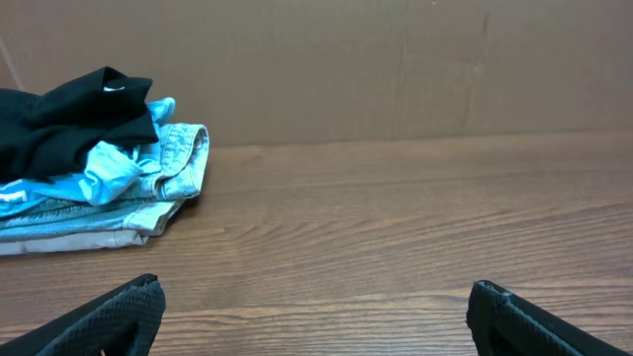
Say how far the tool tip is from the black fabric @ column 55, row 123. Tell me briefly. Around 40.1 cm, I'd say.
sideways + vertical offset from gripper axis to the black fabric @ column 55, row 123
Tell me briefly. Go 29.2 cm to the left and 2.8 cm down.
